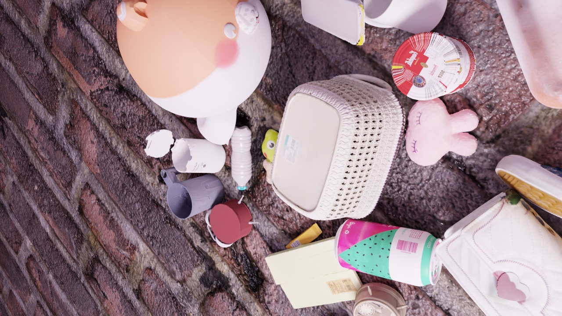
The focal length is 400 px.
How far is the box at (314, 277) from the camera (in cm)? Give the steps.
Opposite edges: (284, 292), (356, 272)
Physical size ≈ 15.0 cm
Size in the image = sqrt((356 - 284)^2 + (292 - 272)^2) = 75 px
Distance = focal length * physical size / size in the image = 400 * 15.0 / 75 = 80.0 cm
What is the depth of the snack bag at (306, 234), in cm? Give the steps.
Opposite edges: (286, 248), (318, 225)
Physical size ≈ 8.1 cm
Size in the image = sqrt((318 - 286)^2 + (248 - 225)^2) = 39 px
Distance = focal length * physical size / size in the image = 400 * 8.1 / 39 = 83.1 cm
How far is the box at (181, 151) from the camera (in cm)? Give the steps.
Opposite edges: (146, 144), (224, 163)
Physical size ≈ 17.4 cm
Size in the image = sqrt((224 - 146)^2 + (163 - 144)^2) = 80 px
Distance = focal length * physical size / size in the image = 400 * 17.4 / 80 = 87.0 cm
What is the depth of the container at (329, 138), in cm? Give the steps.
Opposite edges: (338, 75), (338, 218)
Physical size ≈ 24.1 cm
Size in the image = 218 - 75 = 143 px
Distance = focal length * physical size / size in the image = 400 * 24.1 / 143 = 67.4 cm
